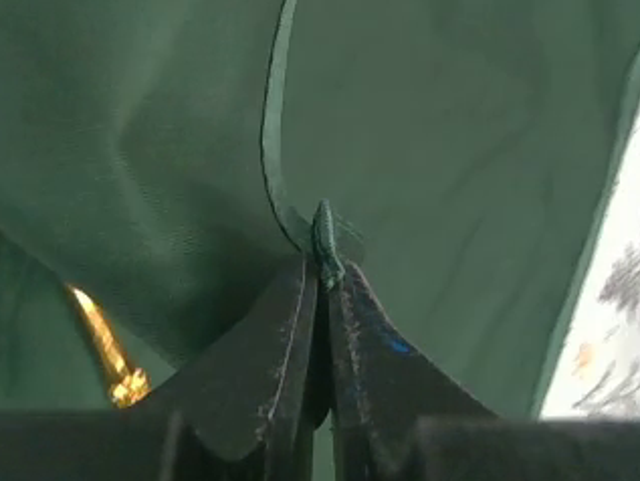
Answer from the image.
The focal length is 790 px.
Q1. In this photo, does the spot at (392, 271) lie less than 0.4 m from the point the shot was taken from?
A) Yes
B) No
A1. A) Yes

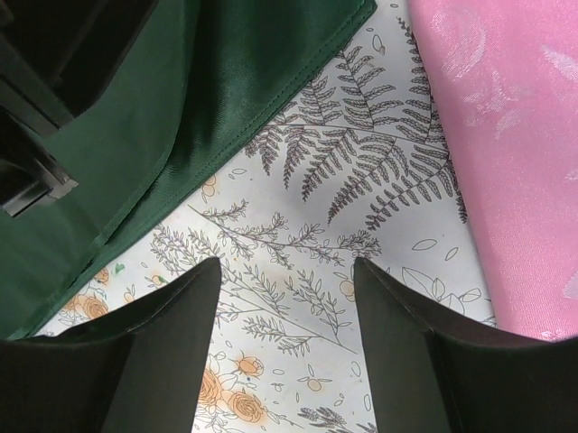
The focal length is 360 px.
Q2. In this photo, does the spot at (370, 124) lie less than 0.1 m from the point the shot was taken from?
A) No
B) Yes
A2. A) No

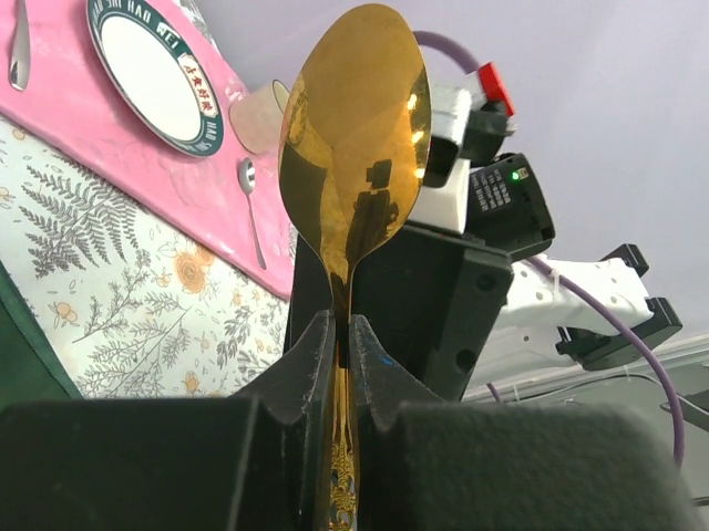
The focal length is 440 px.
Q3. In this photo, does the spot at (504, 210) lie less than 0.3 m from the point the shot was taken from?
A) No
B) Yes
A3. B) Yes

